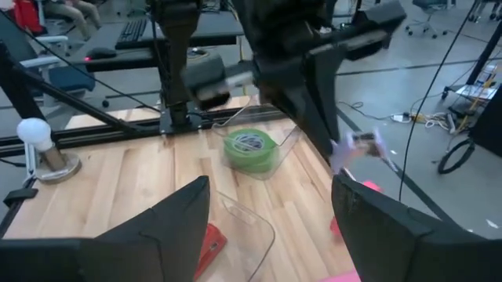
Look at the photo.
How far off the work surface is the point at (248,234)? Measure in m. 0.000
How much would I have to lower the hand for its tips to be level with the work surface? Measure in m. 0.377
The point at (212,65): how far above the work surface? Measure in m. 0.387
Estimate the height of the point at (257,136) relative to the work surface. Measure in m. 0.051
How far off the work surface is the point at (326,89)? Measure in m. 0.370
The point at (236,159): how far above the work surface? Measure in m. 0.033
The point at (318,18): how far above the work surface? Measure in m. 0.413
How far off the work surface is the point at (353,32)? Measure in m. 0.401
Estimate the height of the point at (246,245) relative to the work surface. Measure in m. 0.000
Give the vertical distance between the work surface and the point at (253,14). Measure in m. 0.414
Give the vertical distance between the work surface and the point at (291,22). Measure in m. 0.410
